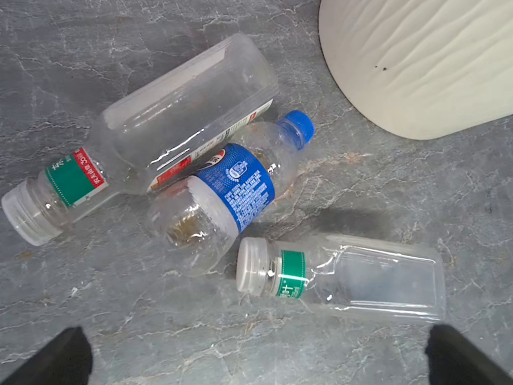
Packing a shelf left to right in the order shown in the photo, does the small bottle @ 358,278 go in before or after the red-green label @ 74,174? Return JSON.
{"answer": "after"}
Reading this image like a line of Arabic text, which would you reach first, the blue label @ 236,176 or the red-green label @ 74,174? Return JSON.
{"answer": "the blue label"}
Tapping the blue label @ 236,176 on its left side as the camera sees it: will that move the blue label @ 236,176 away from the small bottle @ 358,278? Return JSON.
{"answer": "no"}
